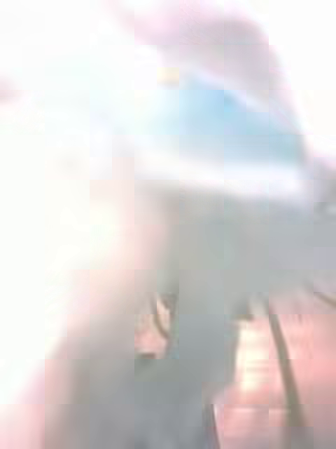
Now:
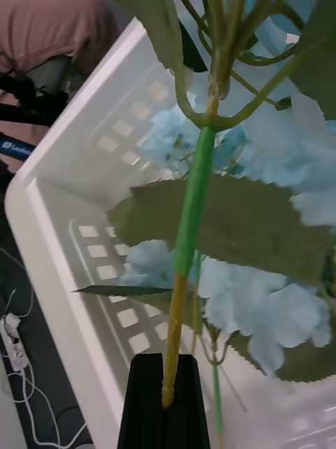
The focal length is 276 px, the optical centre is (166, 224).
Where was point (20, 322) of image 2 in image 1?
out of view
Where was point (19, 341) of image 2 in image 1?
out of view
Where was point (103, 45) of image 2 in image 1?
out of view
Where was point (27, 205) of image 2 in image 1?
out of view
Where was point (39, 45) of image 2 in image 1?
out of view
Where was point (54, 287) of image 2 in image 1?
out of view
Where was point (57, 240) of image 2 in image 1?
out of view
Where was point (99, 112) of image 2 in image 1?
out of view
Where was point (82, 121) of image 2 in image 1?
out of view
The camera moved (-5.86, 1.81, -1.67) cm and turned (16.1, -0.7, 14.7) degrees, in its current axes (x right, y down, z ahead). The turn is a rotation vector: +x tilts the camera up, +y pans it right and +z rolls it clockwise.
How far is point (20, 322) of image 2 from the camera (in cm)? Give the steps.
Same point in image 1: out of view, so can't triangulate
Depth ≈ 45.8 cm
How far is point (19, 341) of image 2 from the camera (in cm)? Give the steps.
Same point in image 1: out of view, so can't triangulate
Depth ≈ 45.3 cm
